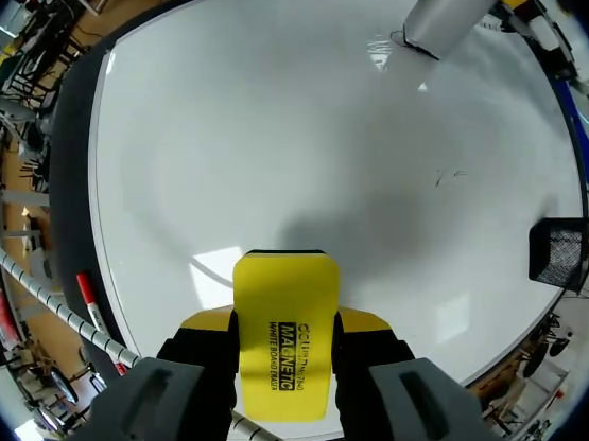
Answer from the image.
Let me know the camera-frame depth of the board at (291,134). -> 167mm
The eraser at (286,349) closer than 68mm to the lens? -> no
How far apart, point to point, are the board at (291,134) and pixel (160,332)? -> 217mm
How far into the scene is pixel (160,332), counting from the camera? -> 168mm
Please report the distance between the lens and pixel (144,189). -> 168mm
